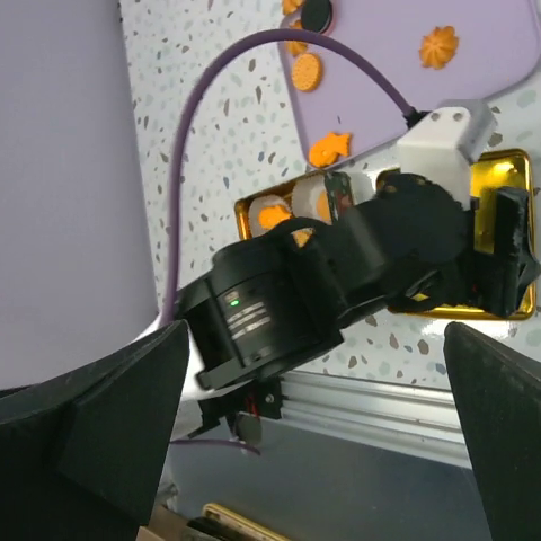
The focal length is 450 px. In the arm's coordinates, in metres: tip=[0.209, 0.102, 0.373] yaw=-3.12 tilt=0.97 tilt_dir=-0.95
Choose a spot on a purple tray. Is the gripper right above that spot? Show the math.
Purple tray: at (499, 33)
Where the gripper would land: (515, 270)
Offset right in the image ≈ -0.064 m
Offset up in the image ≈ 0.220 m
Image right, in the arm's axes = (cos(yaw), sin(yaw)) = (cos(-3.12), sin(-3.12)) = (-1.000, -0.022)
Image up, in the arm's axes = (-sin(yaw), cos(yaw)) = (0.022, -1.000)
Move = offset right × image right + offset up × image up = -0.064 × (-1.000, -0.022) + 0.220 × (0.022, -1.000) = (0.069, -0.219) m
Goal = tip + move = (0.209, 0.102) + (0.069, -0.219) = (0.278, -0.117) m
Distance to move = √(0.069² + (-0.219)²) = 0.230 m
Lined up (within 0.02 m)? 0.230 ≥ 0.02, so no
